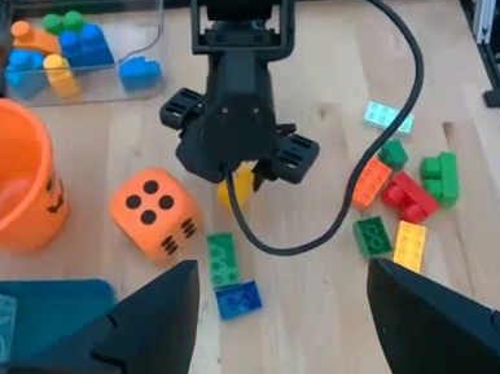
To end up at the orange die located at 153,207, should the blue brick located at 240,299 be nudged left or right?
left

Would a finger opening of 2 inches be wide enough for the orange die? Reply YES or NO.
NO

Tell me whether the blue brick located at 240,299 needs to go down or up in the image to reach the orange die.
up

